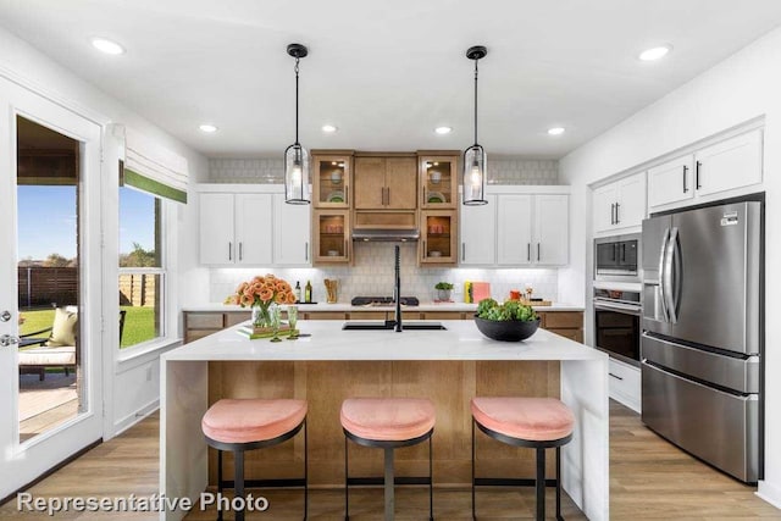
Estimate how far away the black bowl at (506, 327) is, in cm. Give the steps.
Endpoints: (474, 321), (539, 324)
True size ≈ 34.1 cm
Apparent size = √((539 − 474)² + (324 − 321)²) = 65 px
Focal length ≈ 410 px
Distance from the camera = focal length × true size / apparent size = 410 × 34.1 / 65 = 215.1 cm
